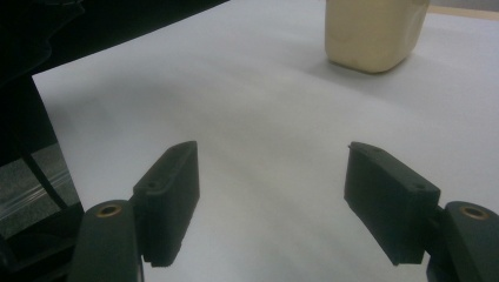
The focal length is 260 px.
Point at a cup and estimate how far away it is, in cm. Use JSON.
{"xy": [372, 31], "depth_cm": 24.9}
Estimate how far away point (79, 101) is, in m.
0.336
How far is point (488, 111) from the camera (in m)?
0.217
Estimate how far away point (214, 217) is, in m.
0.180
